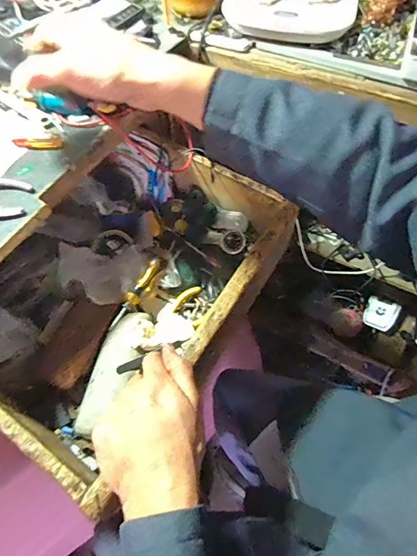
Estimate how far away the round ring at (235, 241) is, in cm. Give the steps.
Edge pixels: (219, 243), (247, 243)
True span ≈ 3.9 cm
Apparent span = 247 − 219 = 28 px
Focal length ≈ 390 px
Distance = focal length × true span ÷ apparent span = 390 × 3.9 ÷ 28 = 54.3 cm
